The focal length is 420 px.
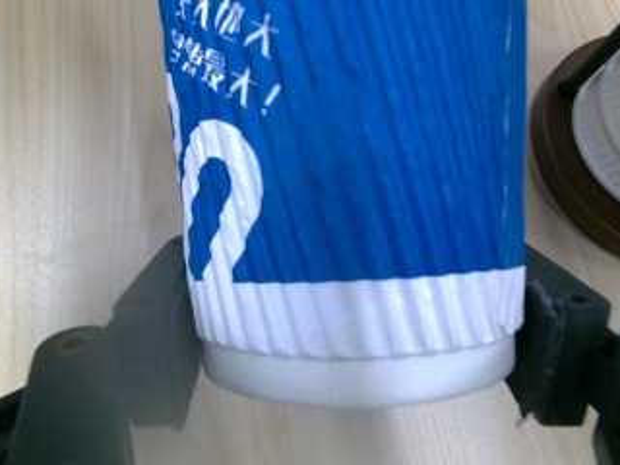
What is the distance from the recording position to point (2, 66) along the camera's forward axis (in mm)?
183

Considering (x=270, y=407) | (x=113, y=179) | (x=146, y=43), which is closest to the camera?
(x=270, y=407)

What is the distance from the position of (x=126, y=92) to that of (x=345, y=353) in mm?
169

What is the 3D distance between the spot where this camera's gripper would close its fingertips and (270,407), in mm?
67

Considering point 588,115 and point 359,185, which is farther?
point 588,115

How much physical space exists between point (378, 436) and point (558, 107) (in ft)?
0.486

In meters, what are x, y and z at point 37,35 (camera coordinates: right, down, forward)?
(-0.125, -0.090, 0.188)

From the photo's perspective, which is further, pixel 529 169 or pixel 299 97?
pixel 529 169

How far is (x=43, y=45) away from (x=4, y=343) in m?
0.131

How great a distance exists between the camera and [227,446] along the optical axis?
5.58 inches

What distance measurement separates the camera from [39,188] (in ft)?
0.544

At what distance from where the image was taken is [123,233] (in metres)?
0.162

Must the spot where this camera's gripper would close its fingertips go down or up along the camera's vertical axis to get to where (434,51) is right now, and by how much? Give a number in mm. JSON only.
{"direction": "up", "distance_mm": 27}

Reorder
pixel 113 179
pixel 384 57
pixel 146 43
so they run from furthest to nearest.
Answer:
pixel 146 43 → pixel 113 179 → pixel 384 57

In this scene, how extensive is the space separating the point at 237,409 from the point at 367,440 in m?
0.046

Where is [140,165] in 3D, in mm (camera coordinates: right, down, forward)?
(-69, -27, 170)

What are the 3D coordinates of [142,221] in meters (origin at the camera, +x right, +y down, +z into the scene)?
(-0.066, -0.004, 0.163)

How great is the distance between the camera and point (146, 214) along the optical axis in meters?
0.164

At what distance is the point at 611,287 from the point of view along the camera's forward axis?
16.4 centimetres

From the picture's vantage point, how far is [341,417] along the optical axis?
146 millimetres

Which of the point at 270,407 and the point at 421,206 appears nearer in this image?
the point at 421,206

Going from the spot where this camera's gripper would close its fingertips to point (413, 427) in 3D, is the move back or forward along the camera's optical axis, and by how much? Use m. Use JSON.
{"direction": "forward", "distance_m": 0.034}

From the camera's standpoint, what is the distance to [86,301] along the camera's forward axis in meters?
0.154

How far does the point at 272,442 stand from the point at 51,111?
0.161 m

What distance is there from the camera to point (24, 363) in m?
0.146

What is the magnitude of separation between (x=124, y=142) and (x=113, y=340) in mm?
134

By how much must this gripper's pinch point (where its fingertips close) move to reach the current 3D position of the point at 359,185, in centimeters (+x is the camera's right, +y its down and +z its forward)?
(-0.1, -1.2, -6.3)
